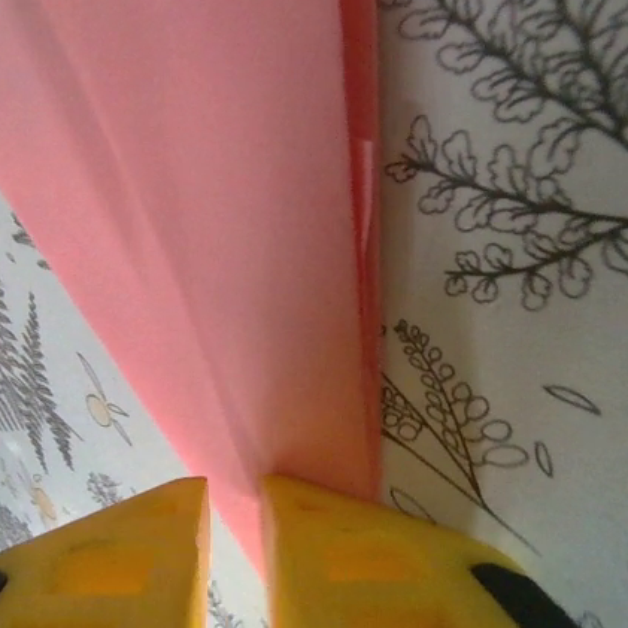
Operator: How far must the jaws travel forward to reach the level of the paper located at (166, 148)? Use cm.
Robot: 1.2
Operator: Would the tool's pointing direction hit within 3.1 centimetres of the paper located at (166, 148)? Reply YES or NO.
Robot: NO
